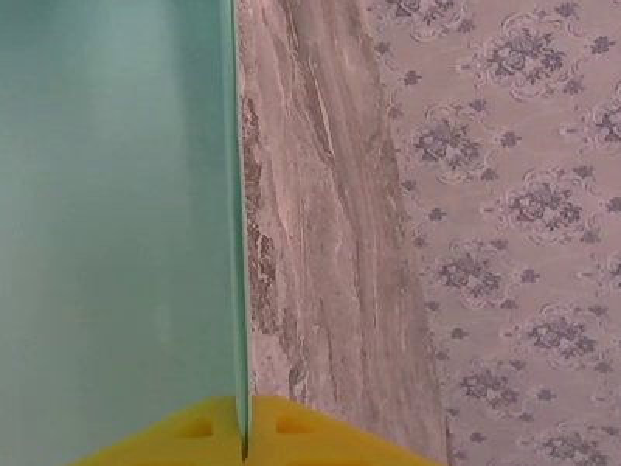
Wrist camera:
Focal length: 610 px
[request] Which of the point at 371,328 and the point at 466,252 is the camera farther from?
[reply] The point at 466,252
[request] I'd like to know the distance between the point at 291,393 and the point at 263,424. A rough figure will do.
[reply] 252 millimetres
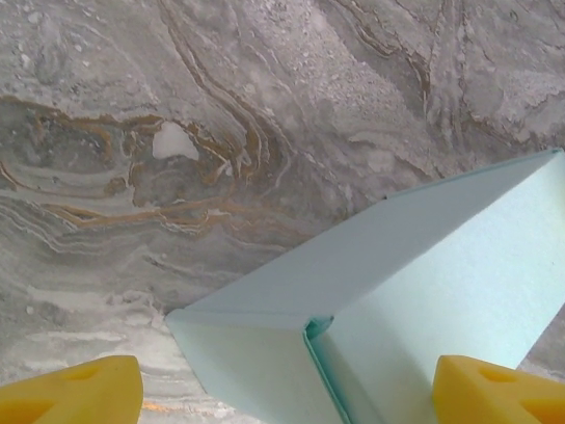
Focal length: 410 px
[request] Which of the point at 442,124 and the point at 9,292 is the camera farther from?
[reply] The point at 442,124
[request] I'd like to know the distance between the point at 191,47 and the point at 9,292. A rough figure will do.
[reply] 135 millimetres
